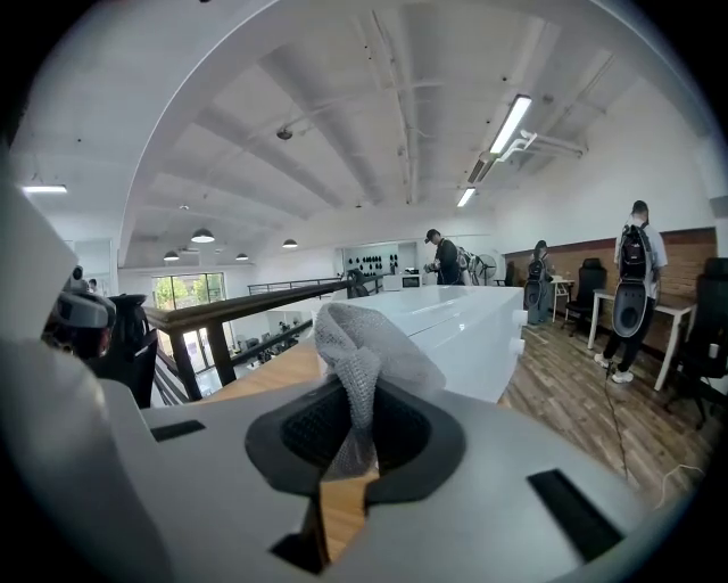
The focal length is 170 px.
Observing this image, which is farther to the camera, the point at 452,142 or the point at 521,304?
the point at 452,142

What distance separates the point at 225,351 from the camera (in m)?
0.551

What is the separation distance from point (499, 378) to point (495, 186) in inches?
209.40

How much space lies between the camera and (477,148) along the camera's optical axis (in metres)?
2.460

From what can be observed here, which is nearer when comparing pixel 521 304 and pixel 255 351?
pixel 521 304

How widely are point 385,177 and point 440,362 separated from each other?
508.7 cm

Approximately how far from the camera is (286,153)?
3021 mm

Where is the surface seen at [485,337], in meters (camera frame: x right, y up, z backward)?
(0.161, -0.065, -0.195)

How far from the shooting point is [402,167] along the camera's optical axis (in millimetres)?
3575

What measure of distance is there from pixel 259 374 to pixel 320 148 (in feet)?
13.681

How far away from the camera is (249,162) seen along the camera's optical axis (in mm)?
2839

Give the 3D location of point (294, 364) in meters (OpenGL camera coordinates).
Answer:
(-0.273, -0.301, -0.619)

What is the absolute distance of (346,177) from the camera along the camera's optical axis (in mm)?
4250

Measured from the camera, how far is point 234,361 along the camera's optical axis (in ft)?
1.935

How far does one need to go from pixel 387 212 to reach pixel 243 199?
4.751 m

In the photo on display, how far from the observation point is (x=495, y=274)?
4642 mm

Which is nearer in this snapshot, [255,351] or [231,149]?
[255,351]
